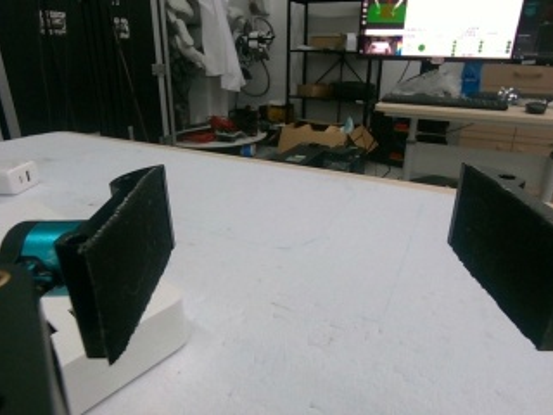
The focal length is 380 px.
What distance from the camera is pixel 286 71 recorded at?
3154 millimetres

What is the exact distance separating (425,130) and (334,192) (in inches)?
93.01

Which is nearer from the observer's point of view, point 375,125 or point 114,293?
point 114,293

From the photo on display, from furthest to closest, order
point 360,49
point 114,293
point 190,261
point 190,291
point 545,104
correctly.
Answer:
point 360,49 → point 545,104 → point 190,261 → point 190,291 → point 114,293

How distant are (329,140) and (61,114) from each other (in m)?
1.545

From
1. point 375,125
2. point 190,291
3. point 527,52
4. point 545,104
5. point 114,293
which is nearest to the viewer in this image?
point 114,293

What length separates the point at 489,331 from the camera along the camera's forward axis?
0.698 ft

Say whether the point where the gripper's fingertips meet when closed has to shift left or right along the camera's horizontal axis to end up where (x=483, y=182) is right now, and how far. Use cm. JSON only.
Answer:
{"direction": "right", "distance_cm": 4.4}

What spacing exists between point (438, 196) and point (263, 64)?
3219 millimetres

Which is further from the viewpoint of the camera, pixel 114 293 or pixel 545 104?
pixel 545 104

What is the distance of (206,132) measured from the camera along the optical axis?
2.990 meters

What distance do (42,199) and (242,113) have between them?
2.899 m

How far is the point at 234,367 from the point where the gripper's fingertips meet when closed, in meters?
0.111

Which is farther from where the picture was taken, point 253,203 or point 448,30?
point 448,30

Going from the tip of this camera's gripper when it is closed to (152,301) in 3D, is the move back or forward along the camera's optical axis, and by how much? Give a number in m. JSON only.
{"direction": "forward", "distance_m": 0.077}

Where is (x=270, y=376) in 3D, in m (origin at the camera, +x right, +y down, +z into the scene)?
(-0.003, 0.082, 0.183)

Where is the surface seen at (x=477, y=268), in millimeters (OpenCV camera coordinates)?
(54, 17, 100)

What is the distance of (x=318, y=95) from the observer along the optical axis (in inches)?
124.53

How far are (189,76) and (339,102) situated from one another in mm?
1259

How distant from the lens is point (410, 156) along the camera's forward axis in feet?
5.820

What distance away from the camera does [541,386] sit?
0.178m

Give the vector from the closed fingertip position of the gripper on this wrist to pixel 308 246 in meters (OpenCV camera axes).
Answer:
(0.016, 0.025, 0.192)

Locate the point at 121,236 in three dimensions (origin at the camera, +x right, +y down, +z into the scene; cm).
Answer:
(-3.2, 0.6, 7.9)

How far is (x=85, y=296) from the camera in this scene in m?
0.069

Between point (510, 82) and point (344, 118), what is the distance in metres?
1.353

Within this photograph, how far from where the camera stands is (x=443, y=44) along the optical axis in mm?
1493

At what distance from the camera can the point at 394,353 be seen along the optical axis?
0.197m
